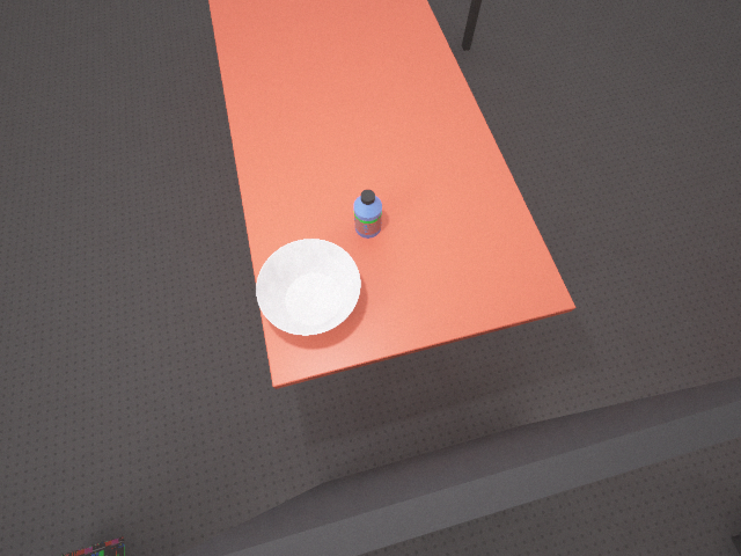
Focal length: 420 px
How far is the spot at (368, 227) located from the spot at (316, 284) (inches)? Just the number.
6.6

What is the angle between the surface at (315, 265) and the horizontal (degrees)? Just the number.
60

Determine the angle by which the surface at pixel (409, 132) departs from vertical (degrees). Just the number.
90

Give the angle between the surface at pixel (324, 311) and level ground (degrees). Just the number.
0

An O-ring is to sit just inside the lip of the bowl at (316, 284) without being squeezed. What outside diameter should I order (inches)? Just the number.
8.0

